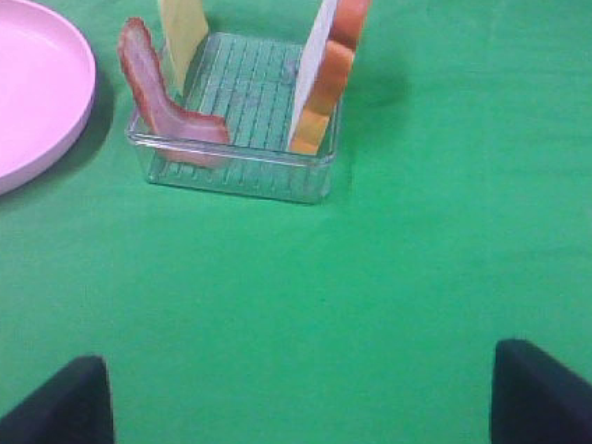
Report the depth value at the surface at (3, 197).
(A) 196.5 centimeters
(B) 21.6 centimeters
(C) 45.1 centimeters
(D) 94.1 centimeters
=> (C)
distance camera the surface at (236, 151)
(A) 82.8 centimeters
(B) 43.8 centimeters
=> (B)
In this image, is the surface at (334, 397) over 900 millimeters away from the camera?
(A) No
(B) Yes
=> (A)
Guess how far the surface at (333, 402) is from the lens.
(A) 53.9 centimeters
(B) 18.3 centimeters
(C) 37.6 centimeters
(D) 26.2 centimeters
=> (C)
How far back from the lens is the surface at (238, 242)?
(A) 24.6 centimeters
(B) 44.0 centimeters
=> (B)
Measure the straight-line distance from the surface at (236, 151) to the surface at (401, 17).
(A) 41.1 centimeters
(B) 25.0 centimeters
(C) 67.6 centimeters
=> (B)
